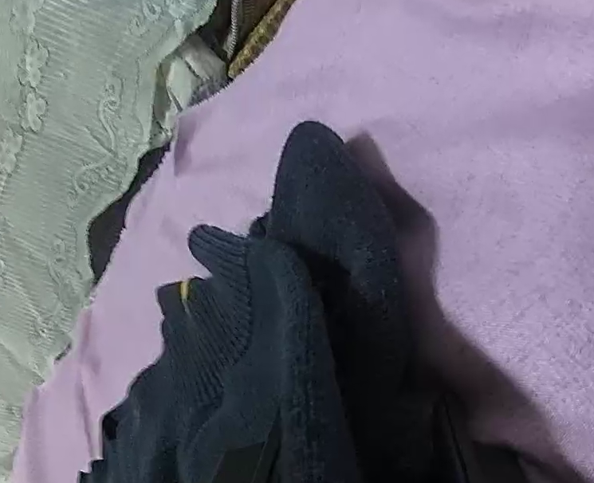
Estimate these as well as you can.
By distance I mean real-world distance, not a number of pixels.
The point at (521, 273) and the point at (88, 84) are 48 centimetres apart.
The point at (3, 202) and the point at (55, 33) are 22 centimetres apart.
The point at (496, 73) and the point at (406, 249) are 6 centimetres apart.
Seen from the camera, the point at (55, 33) lies at a depth of 42 centimetres.
